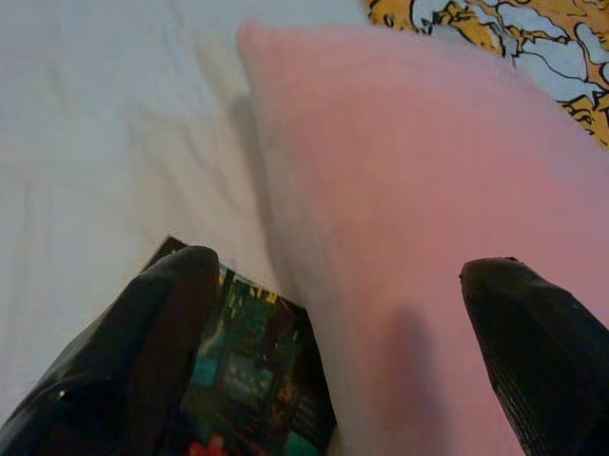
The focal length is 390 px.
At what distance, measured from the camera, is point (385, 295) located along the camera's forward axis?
0.154 meters

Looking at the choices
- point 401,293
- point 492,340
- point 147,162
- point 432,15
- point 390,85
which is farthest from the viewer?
point 432,15

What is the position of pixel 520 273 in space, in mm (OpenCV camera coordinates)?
(47, 10, 87)

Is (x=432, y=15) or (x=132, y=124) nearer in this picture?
(x=132, y=124)

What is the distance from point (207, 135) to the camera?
301mm

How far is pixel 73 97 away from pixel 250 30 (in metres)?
0.139

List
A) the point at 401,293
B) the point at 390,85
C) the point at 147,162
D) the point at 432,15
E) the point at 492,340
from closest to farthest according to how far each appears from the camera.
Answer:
1. the point at 492,340
2. the point at 401,293
3. the point at 390,85
4. the point at 147,162
5. the point at 432,15

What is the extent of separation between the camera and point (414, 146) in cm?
18.6

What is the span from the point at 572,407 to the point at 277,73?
0.224 m

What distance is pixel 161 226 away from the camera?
0.821 feet

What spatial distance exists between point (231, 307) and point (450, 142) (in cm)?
15.0

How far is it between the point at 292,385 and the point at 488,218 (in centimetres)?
13.7

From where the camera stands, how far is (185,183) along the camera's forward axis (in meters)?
0.273

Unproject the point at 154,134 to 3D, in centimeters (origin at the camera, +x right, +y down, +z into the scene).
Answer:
(-11.3, -6.9, 28.7)

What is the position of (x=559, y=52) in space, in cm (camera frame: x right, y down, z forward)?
(32.5, -22.9, 50.6)

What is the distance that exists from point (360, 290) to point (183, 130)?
204 mm

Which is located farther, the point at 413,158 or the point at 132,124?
the point at 132,124

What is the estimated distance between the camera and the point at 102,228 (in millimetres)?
239

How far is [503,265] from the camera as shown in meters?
0.093

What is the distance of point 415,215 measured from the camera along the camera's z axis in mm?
167

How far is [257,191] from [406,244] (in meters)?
0.150

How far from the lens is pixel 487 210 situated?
17.0cm

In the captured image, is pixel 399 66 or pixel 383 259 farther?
pixel 399 66
